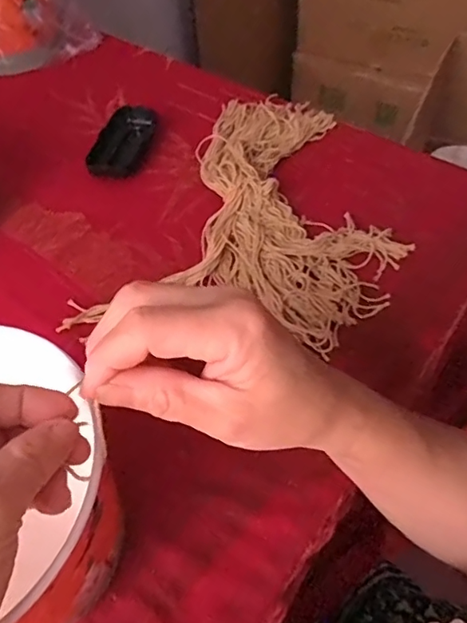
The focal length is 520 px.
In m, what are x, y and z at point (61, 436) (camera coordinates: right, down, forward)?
(-0.075, 0.054, 0.228)

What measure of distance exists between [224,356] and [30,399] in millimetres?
89

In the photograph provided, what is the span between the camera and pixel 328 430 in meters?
0.253

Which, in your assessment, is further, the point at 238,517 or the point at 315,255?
the point at 315,255

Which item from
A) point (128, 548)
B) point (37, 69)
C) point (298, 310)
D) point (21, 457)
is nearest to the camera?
point (21, 457)

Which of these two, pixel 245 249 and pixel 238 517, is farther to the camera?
pixel 245 249

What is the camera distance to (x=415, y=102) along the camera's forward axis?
4.470ft

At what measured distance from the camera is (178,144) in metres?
0.611

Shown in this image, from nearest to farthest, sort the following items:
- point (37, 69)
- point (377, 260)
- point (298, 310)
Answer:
point (298, 310) < point (377, 260) < point (37, 69)

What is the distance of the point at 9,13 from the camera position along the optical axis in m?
0.671

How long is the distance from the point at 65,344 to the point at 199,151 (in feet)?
0.883

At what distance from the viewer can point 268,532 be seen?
1.143 ft

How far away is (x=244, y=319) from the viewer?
0.729ft

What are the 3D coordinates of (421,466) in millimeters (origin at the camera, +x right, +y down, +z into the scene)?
(104, 86, 291)

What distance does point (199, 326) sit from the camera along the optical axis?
0.219 meters

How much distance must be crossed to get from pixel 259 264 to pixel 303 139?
0.659 feet

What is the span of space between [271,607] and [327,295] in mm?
242

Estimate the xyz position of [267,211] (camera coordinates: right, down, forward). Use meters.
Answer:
(0.032, -0.097, 0.507)

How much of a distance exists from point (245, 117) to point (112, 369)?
0.472m

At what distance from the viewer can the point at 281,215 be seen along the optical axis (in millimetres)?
509

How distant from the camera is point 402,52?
1.242 metres

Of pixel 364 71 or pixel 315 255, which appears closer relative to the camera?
pixel 315 255

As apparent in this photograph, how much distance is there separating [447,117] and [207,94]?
2.188 ft
